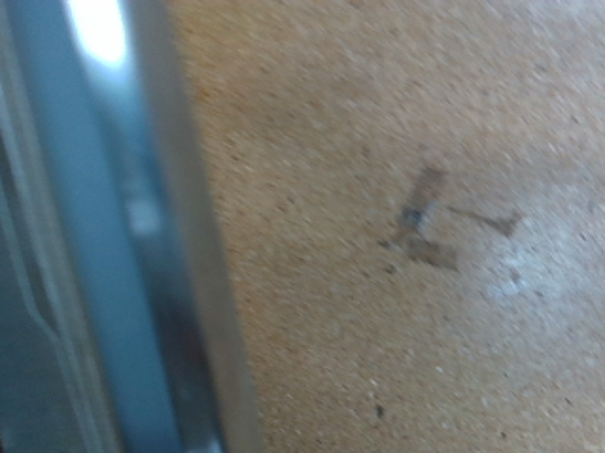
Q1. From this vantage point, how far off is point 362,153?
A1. 26.0 cm

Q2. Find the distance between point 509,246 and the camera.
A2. 25.1 cm

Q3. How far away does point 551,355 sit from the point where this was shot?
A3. 25.8 cm

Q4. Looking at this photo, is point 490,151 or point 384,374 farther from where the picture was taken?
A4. Point 384,374

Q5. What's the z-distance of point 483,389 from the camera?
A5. 27.2 cm

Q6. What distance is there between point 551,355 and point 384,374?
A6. 7.7 cm

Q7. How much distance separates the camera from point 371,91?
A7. 25.1 cm

